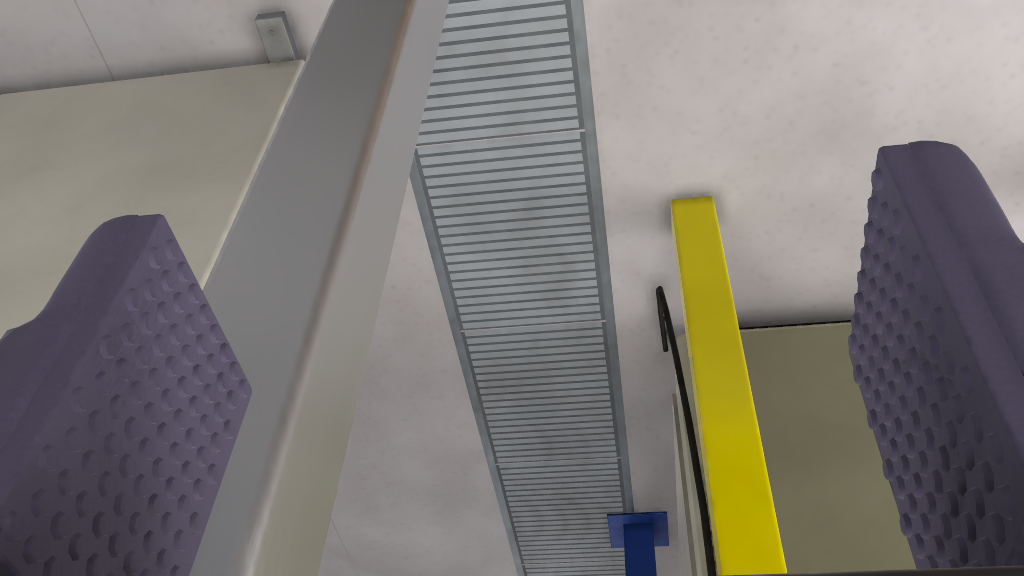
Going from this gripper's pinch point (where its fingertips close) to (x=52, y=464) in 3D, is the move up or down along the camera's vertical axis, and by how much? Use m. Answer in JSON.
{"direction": "down", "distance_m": 0.019}

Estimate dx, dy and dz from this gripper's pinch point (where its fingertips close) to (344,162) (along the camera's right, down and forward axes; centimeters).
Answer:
(-9.6, -7.1, 37.8)

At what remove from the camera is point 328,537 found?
319.9cm

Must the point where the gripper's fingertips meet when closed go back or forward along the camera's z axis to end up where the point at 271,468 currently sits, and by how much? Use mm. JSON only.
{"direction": "forward", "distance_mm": 223}

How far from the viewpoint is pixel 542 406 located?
2661 millimetres

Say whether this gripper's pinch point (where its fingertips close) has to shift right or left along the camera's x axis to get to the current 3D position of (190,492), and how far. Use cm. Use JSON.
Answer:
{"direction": "left", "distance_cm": 4.7}

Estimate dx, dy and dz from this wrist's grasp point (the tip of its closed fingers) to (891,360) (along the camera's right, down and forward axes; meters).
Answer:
(0.046, 0.009, -0.020)

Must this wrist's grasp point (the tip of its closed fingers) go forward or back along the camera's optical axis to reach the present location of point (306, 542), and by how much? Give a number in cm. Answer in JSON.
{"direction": "forward", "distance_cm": 24.5}

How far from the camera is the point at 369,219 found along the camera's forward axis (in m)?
0.504

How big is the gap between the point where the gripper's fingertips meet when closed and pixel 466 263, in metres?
2.173

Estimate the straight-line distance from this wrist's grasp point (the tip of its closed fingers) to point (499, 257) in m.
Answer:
2.150

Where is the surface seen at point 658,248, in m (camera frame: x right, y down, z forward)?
(0.364, -0.098, 2.238)

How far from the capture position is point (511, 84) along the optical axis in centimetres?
194.8

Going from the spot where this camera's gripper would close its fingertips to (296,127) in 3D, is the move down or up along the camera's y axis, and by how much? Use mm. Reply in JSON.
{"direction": "up", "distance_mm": 97}

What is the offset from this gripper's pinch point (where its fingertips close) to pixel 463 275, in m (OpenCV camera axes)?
(-0.127, -0.032, 2.196)

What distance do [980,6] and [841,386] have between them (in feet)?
2.856

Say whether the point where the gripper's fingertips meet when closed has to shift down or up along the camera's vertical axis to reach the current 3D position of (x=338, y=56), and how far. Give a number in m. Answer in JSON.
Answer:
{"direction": "up", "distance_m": 0.157}

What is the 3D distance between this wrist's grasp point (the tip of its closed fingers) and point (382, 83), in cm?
46.9

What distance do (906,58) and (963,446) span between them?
1999mm

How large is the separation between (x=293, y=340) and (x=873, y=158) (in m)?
1.893
